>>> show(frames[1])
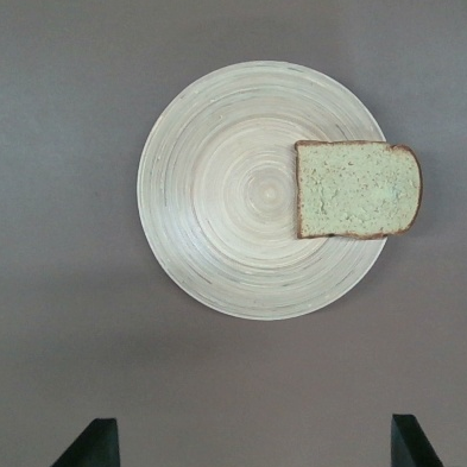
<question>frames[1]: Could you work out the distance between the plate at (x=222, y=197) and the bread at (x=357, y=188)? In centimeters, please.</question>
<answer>It's about 16.4 centimeters.</answer>
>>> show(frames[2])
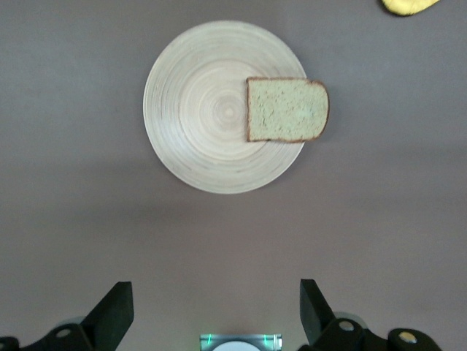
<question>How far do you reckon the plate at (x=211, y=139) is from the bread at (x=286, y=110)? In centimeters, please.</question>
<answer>Approximately 15.0 centimeters.</answer>
